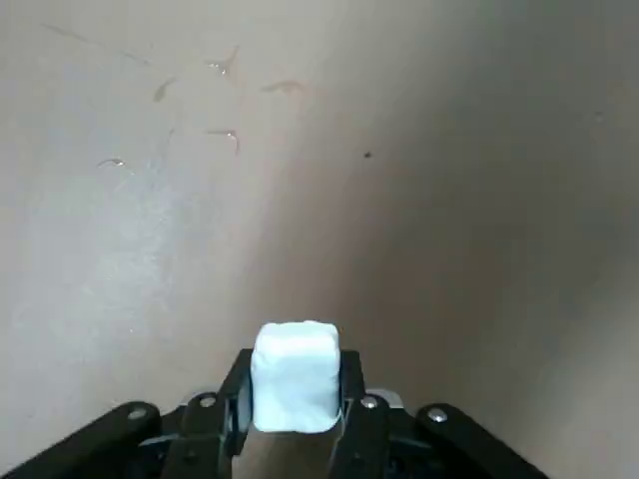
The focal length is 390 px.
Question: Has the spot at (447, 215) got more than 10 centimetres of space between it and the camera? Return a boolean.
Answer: true

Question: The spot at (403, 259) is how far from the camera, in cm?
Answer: 24.0 centimetres

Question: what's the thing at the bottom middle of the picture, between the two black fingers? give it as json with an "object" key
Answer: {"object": "white block with rounded corners"}

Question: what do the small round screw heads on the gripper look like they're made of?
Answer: they look like shiny metal.

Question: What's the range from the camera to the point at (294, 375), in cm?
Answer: 13.7 centimetres

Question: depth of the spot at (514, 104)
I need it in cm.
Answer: 23.0 centimetres

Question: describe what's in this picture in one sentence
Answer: a black gripper holds a white, roughly rectangular block with rounded corners above a plain, shiny beige-grey surface that has a few marks and a small dark speck on it.

